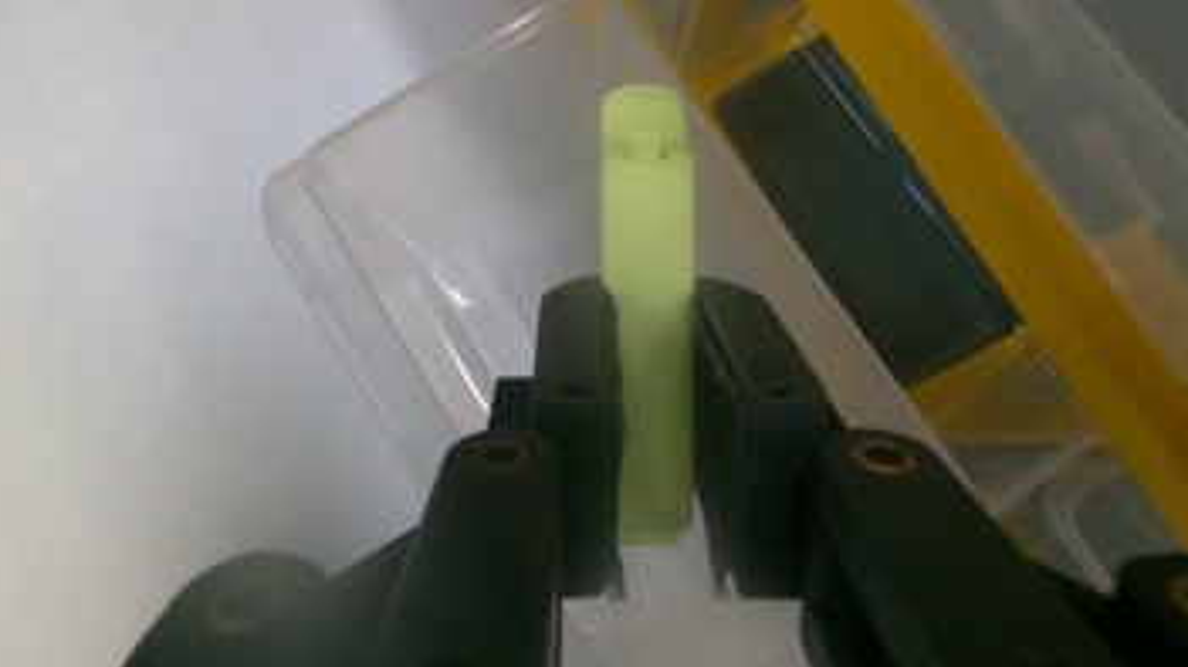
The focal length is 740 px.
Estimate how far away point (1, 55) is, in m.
0.250
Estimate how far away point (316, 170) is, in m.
0.135
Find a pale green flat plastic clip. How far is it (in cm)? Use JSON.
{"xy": [648, 309], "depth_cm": 8.8}
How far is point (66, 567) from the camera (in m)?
0.218
